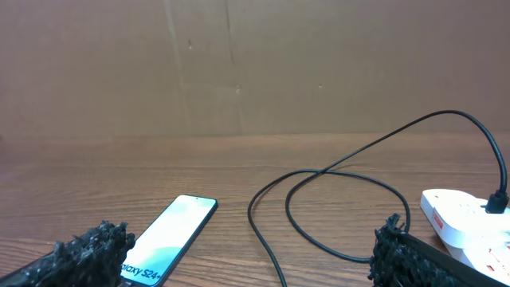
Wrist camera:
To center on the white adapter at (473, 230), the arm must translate right.
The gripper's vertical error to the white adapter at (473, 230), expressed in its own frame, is 11.5 cm down.
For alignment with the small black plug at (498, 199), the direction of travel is right.
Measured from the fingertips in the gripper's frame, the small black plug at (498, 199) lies 24.4 cm right, 8.7 cm down and 13.9 cm forward.
